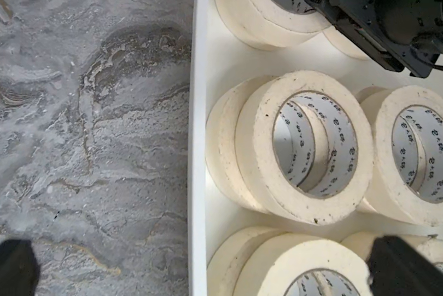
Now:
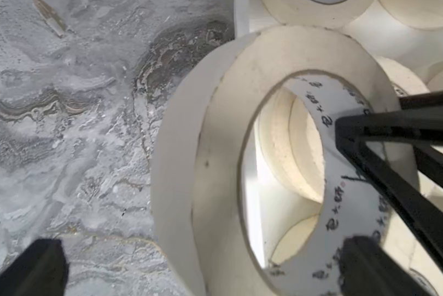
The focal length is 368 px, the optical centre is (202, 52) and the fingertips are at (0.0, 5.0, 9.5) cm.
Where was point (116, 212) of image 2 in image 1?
[48, 215]
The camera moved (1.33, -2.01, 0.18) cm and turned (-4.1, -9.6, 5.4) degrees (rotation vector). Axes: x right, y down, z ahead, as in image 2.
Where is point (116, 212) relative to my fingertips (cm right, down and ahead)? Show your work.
In image 1: (48, 215)
Lens distortion: small
Without the rotation = (48, 215) rotated by (4.1, 9.6, -5.4) degrees = (133, 187)
Shift in y = 187 - 212 = -25 px
Pixels from centre = 187 - 52 = 135 px
Depth = (focal length * move down - pixels from centre * move ahead) / shift = (368 * (-2.01) - 135 * 0.18) / (-25) = (-739.68 - 24.3) / (-25) = -763.98 / (-25) = 30.6 cm
Right of the camera: about -7.2 cm
Down from the camera: about 12.5 cm
Offset = (right, down, depth) - fingertips = (-7.2, 12.5, 30.6) - (0.0, 5.0, 9.5) = (-7.2, 7.5, 21.1) cm
Is that point where the fingertips would close? no
